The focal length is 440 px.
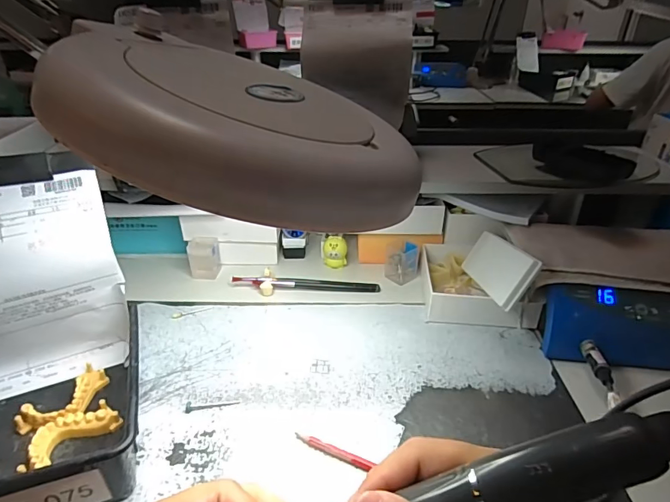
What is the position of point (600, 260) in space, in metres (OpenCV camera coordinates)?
(0.292, 0.010, 0.479)

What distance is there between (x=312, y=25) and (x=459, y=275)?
1.292ft

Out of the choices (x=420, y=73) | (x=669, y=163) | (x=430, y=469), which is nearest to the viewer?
(x=430, y=469)

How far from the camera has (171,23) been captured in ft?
1.947

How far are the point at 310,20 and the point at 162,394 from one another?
1.667ft

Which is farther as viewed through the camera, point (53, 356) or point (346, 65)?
point (346, 65)

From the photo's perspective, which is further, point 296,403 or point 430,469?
point 296,403

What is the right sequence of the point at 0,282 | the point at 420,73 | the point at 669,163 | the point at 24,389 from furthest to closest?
the point at 420,73 > the point at 669,163 > the point at 24,389 > the point at 0,282

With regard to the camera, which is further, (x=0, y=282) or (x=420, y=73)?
(x=420, y=73)

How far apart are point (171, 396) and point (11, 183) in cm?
24.4

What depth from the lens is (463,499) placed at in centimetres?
19.1

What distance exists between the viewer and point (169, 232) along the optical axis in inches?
26.05

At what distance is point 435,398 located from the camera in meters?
0.418

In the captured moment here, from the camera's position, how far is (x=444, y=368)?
45.2 centimetres

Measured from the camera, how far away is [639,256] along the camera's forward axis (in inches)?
19.10

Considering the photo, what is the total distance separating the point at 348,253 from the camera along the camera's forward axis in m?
0.627

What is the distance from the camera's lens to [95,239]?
1.325 ft

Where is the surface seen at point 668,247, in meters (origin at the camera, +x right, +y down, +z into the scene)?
(0.381, -0.004, 0.499)

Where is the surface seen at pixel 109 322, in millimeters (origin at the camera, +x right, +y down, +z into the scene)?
(-229, 73, 443)

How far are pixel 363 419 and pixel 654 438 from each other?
0.840ft

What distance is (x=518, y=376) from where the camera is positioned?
44.3 centimetres

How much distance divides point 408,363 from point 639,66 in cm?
149.2

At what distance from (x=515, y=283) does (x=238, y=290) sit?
0.340 metres
